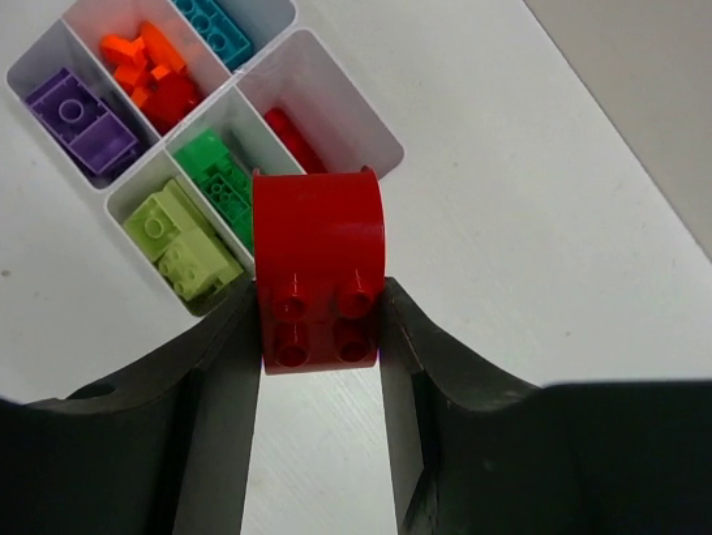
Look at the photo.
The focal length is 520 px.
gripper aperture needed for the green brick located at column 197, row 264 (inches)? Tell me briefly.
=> Probably around 1.5 inches.
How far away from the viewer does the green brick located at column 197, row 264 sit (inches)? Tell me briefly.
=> Roughly 12.2 inches from the viewpoint.
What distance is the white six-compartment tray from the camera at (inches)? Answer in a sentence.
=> The camera is 12.8 inches from the white six-compartment tray.
